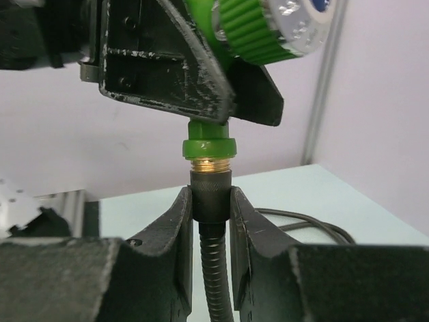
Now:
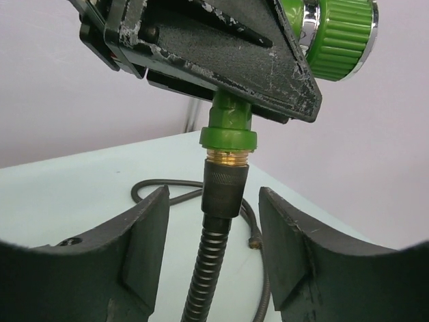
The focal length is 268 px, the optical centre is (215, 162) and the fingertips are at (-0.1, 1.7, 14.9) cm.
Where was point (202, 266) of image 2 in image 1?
[206, 269]
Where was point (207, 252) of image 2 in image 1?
[207, 256]
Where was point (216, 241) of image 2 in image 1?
[213, 245]
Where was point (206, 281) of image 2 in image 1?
[213, 282]
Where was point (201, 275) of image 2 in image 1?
[207, 277]
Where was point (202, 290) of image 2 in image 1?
[212, 290]
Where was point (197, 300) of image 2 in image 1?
[211, 300]
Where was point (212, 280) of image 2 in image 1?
[219, 281]
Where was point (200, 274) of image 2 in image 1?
[206, 277]
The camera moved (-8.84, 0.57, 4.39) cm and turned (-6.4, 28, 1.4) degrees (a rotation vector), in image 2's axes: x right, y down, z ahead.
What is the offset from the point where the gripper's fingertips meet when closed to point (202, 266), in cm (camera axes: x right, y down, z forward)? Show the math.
Same point in image 1: (206, 269)
Lens distortion: small
Corrected for the turn = (206, 269) rotated by (6.4, -28, -1.4) degrees = (67, 250)
Parallax in x = 67 - 202 = -135 px
Pixels from centre = 67 - 215 = -148 px
Depth = (focal length × move right - pixels from centre × move ahead) / parallax = (268 × (-8.84) - (-148) × 4.39) / (-135) = (-2369.12 - (-649.72)) / (-135) = -1719.4 / (-135) = 12.7 cm
Right of the camera = (x - centre x) × depth / focal length = (202 - 215) × 12.7 / 268 = -0.6 cm
Down from the camera = (y - centre y) × depth / focal length = (266 - 162) × 12.7 / 268 = 4.9 cm
Offset = (right, down, depth) - fingertips = (-0.6, 4.9, 12.7) - (-0.1, 1.7, 14.9) = (-0.5, 3.2, -2.2) cm
Between the fingers? maybe
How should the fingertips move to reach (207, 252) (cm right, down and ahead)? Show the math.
Same point in image 1: (207, 256)
Lens distortion: small
Corrected for the turn = (207, 256) rotated by (6.4, -28, -1.4) degrees = (67, 236)
Parallax in x = 67 - 207 = -140 px
Pixels from centre = 67 - 215 = -148 px
Depth = (focal length × move right - pixels from centre × move ahead) / parallax = (268 × (-8.84) - (-148) × 4.39) / (-140) = (-2369.12 - (-649.72)) / (-140) = -1719.4 / (-140) = 12.3 cm
Right of the camera = (x - centre x) × depth / focal length = (207 - 215) × 12.3 / 268 = -0.4 cm
Down from the camera = (y - centre y) × depth / focal length = (252 - 162) × 12.3 / 268 = 4.1 cm
Offset = (right, down, depth) - fingertips = (-0.4, 4.1, 12.3) - (-0.1, 1.7, 14.9) = (-0.3, 2.4, -2.6) cm
Between the fingers? maybe
